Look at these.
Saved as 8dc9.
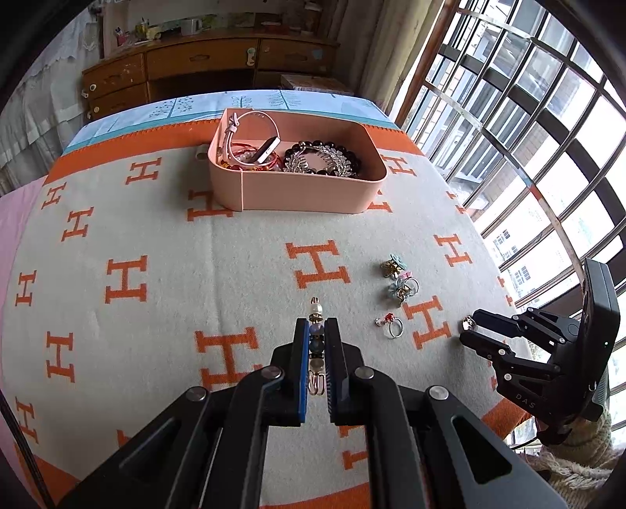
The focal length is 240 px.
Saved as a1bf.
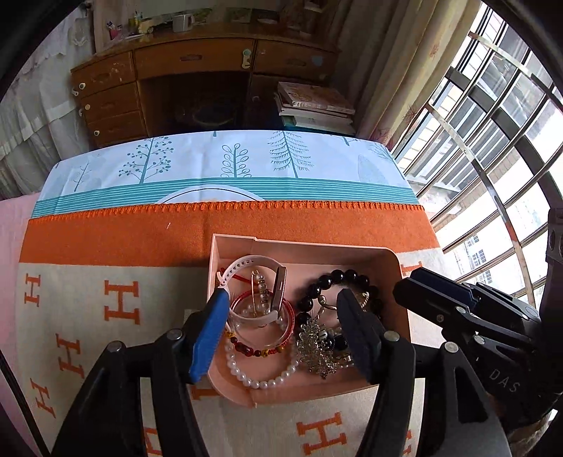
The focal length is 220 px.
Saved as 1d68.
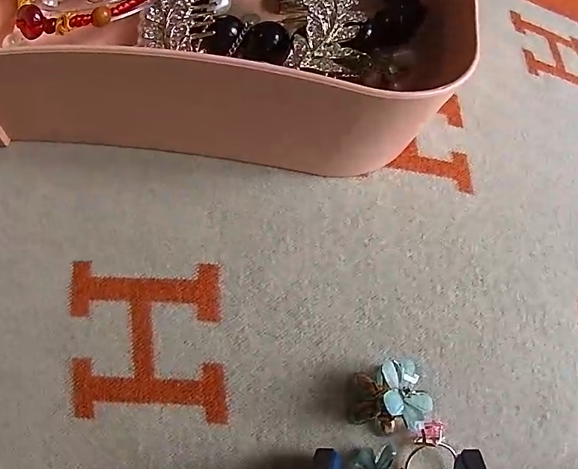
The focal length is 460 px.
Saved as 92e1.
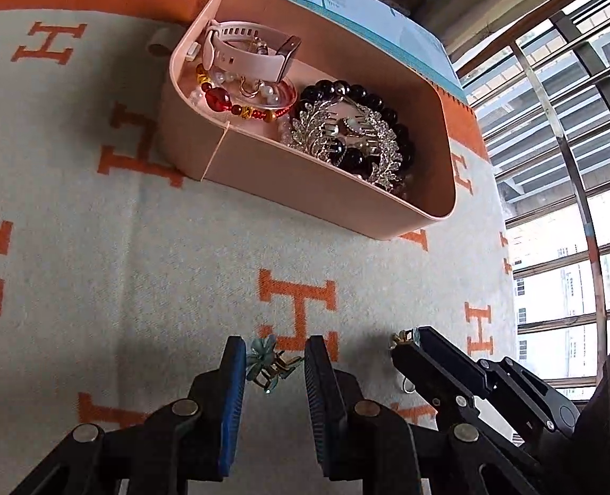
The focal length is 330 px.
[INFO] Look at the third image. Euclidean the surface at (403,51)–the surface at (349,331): 10 centimetres
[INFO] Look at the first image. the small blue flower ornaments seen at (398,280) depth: 20 centimetres
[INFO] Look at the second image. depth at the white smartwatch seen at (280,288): 18 centimetres
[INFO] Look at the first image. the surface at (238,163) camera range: 22 centimetres
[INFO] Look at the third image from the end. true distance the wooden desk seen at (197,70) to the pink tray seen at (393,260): 92 centimetres
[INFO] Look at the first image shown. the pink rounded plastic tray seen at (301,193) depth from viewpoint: 21 centimetres
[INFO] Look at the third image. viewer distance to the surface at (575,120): 18 centimetres
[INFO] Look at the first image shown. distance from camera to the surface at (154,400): 13 centimetres
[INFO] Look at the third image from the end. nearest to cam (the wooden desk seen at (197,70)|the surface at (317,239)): the surface at (317,239)
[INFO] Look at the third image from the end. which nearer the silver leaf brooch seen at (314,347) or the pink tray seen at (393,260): the silver leaf brooch
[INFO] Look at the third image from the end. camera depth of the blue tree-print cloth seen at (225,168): 27 centimetres
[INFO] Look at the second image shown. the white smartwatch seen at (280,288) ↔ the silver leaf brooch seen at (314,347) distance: 6 centimetres
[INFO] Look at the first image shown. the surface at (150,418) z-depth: 12 centimetres
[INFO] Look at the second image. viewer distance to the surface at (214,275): 17 centimetres
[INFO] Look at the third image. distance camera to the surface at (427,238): 14 centimetres
